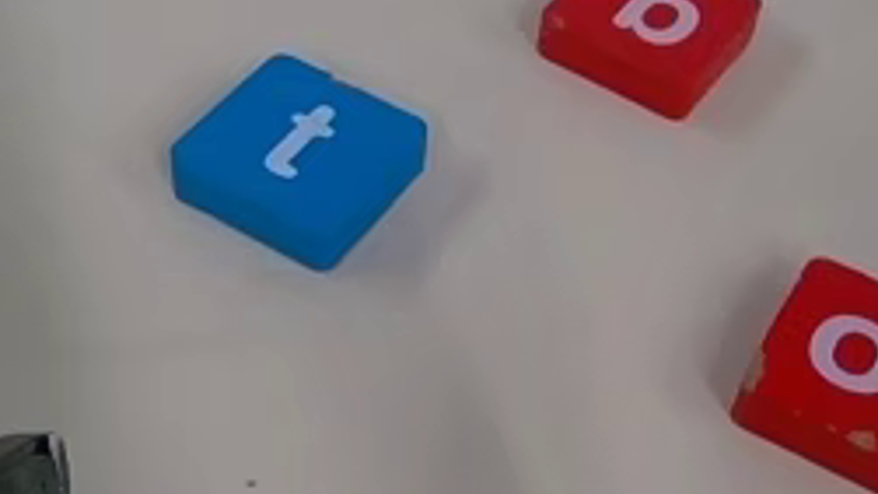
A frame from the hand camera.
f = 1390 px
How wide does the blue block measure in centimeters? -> 3.5cm
